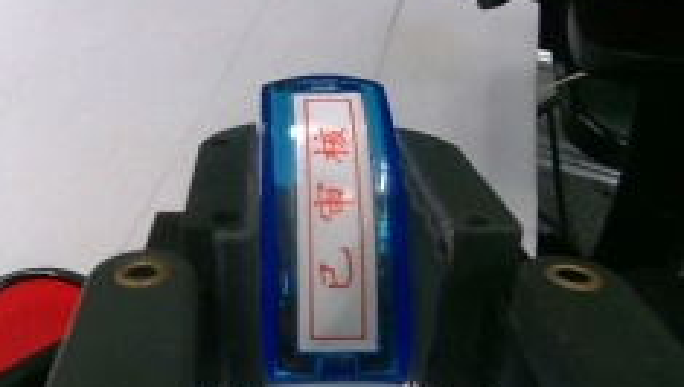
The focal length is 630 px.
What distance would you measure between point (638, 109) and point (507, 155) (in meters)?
0.089

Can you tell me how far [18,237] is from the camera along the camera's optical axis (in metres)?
0.286

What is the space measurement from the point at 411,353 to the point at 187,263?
0.130ft

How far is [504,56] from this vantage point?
1.540 ft

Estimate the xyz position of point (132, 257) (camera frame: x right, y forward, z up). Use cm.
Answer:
(-2.8, 8.1, -0.8)

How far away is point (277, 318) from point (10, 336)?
0.193 metres

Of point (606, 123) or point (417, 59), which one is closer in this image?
point (417, 59)

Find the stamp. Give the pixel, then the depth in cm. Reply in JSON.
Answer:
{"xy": [330, 251], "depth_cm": 9.9}

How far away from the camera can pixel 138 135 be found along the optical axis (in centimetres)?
34.8

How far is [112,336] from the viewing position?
0.215ft

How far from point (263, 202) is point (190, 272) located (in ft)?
0.077

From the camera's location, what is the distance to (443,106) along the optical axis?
1.370 ft

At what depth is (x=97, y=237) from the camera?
0.968 ft

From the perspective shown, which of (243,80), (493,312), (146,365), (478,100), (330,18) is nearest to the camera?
(146,365)

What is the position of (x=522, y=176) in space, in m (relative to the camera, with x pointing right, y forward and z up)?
(0.104, 0.385, 0.009)

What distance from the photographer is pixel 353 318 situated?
0.321 feet

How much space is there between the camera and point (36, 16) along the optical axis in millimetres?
407

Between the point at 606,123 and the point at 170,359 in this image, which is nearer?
the point at 170,359
